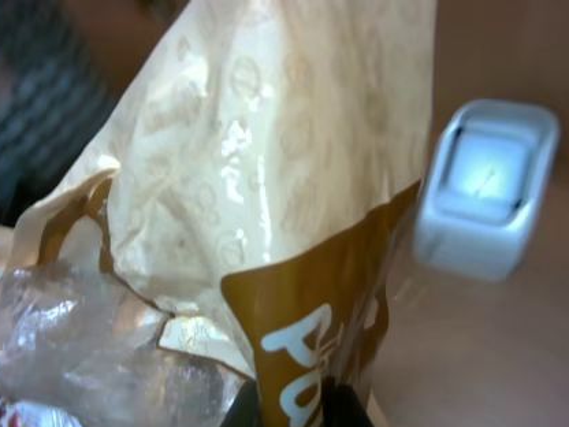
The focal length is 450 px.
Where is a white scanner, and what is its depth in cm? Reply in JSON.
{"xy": [483, 190], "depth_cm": 37.3}
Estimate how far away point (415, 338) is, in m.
0.398
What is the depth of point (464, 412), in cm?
36.1
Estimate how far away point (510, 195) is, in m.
0.366
